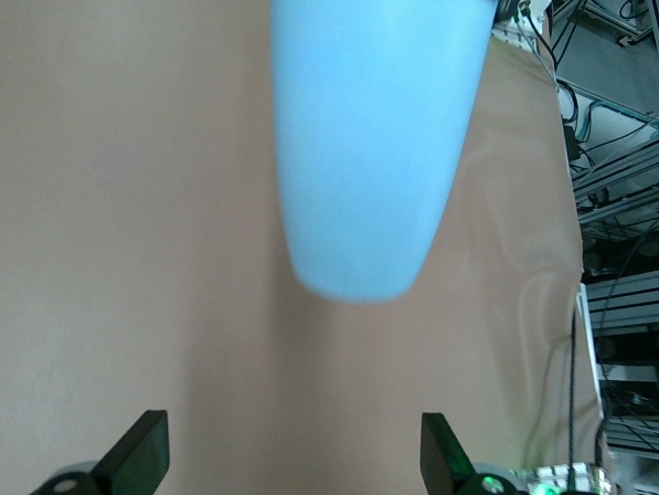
From where this photo was taken, how far away is the spot at 165,49 (inches)?
It's roughly 23.0 inches from the lens.

farther from camera: the spot at 372,168 or the spot at 61,235?
The spot at 61,235, by depth.

From where the camera sits, does the spot at 573,271 lie nearer than the spot at 304,389? (Y/N)
N

What's the length of the vector from the spot at 304,389 to the spot at 1,102 (inches)?
19.2 inches or so.

Give an estimate of the distance between the spot at 261,165 and the spot at 165,49. Give it in inches.
Close to 8.0 inches.

What's the range from the camera to the spot at 261,165 (inches)?
Approximately 23.5 inches.

Length of the straight line joining the spot at 372,168 and the spot at 61,235 (inches)?
Best guess: 15.8 inches.

Estimate the camera's range to the spot at 1,102. Give it in inches.
The depth is 19.0 inches.

